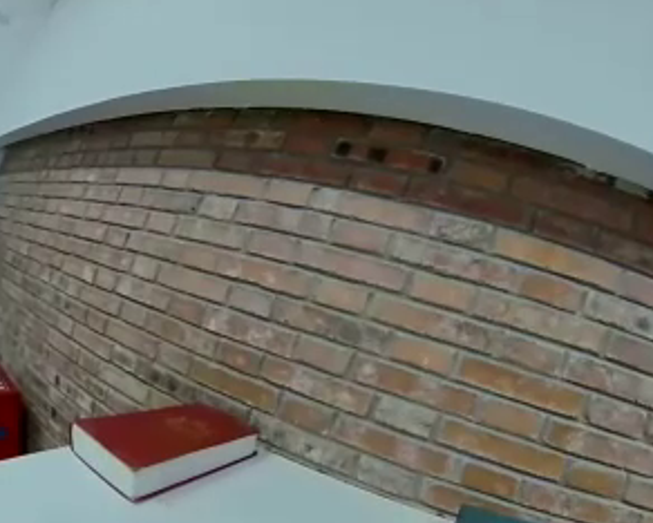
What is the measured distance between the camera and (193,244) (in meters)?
0.828

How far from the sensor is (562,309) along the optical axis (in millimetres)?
470

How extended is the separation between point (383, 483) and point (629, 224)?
0.658m

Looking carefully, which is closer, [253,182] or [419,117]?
[419,117]

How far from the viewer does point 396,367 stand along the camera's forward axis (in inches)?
21.90

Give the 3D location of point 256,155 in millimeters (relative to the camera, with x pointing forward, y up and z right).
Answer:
(822, 241, -161)

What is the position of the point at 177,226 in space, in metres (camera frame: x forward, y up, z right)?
(0.868, 0.094, -0.359)

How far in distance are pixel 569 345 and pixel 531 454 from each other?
20.2cm

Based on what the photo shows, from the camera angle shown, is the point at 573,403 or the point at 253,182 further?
the point at 253,182

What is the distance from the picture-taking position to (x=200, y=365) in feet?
2.406

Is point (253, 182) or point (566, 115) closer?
point (566, 115)

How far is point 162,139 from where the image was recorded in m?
0.998

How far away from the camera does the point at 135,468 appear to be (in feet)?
1.199

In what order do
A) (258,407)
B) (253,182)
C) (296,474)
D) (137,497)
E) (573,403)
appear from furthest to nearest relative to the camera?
1. (253,182)
2. (258,407)
3. (296,474)
4. (573,403)
5. (137,497)

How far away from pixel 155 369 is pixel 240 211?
1.362 ft

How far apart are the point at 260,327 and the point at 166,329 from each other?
0.885 feet

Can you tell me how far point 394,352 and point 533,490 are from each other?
0.351 metres

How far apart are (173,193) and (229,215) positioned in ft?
0.711

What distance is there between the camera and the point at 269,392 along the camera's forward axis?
0.646 m

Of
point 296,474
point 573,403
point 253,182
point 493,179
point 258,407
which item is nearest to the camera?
point 573,403

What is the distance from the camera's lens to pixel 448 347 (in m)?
0.530

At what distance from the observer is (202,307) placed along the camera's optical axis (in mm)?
769

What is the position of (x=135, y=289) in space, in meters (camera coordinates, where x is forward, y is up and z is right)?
(0.885, -0.047, -0.493)
